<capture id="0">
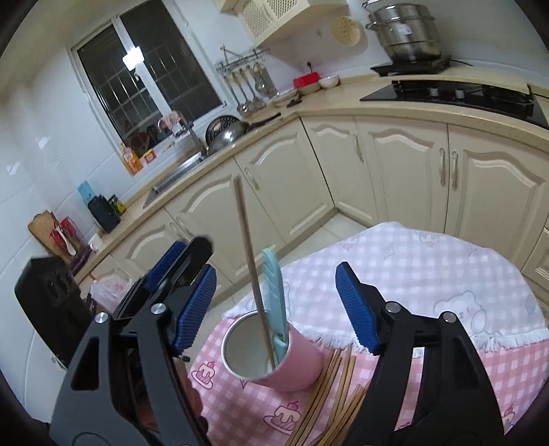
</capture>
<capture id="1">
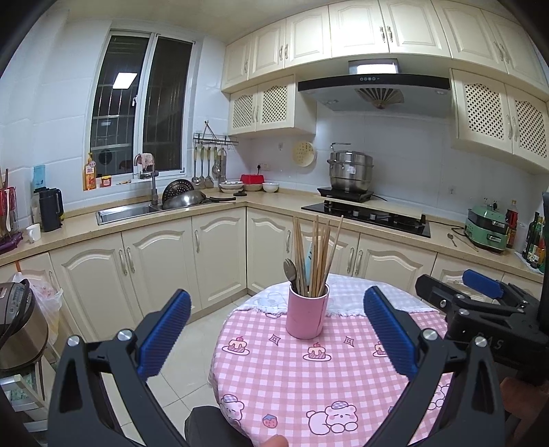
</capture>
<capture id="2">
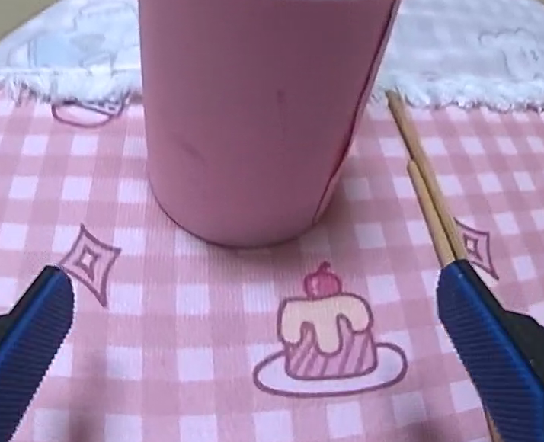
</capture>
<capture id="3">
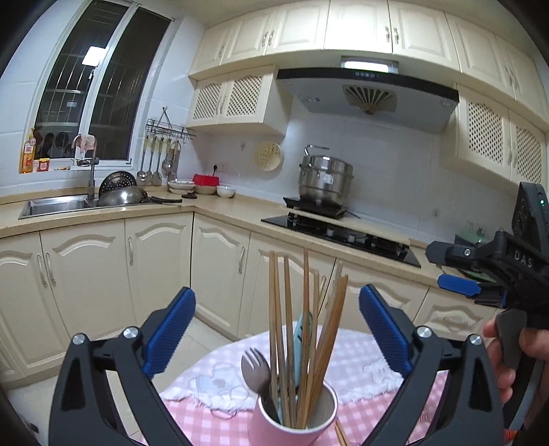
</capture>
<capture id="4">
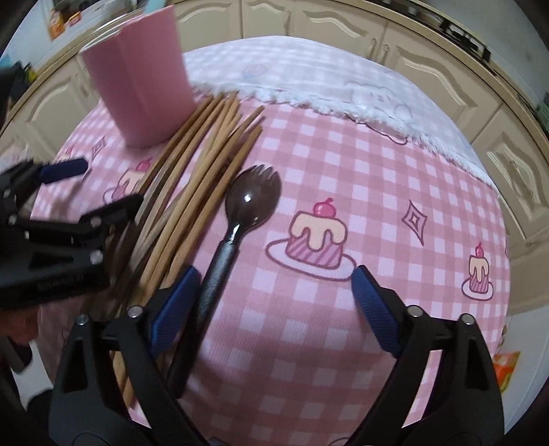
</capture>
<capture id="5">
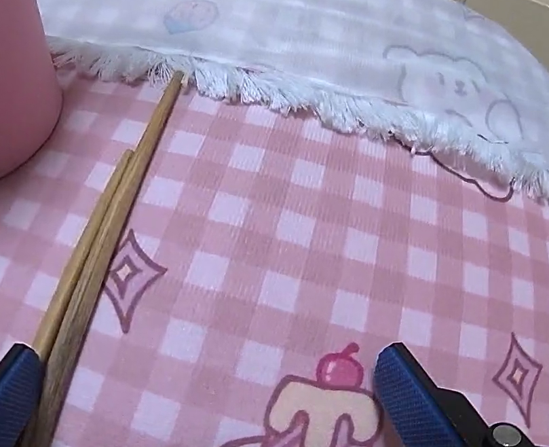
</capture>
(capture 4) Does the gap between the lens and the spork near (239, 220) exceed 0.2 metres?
no
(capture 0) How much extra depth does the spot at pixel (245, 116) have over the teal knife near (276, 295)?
approx. 1.298 metres
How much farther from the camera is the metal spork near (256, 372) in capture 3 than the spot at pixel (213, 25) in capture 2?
0.053 metres
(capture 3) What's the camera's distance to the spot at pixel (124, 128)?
approx. 1.085 metres
